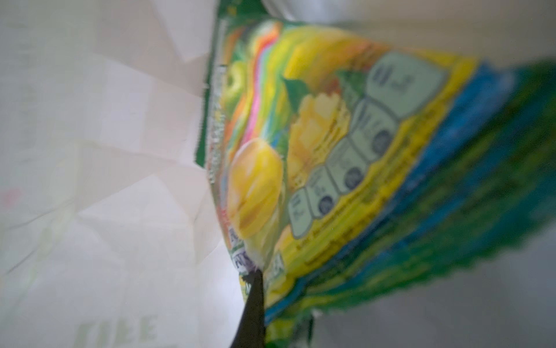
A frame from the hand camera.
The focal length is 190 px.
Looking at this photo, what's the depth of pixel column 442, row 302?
7.0 cm
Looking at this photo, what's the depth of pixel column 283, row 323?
6.3 cm
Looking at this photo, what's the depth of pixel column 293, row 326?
6.4 cm
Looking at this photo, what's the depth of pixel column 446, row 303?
6.9 cm
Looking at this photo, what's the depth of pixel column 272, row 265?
8.3 cm
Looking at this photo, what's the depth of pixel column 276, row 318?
6.5 cm
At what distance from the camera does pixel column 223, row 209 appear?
11.7 cm
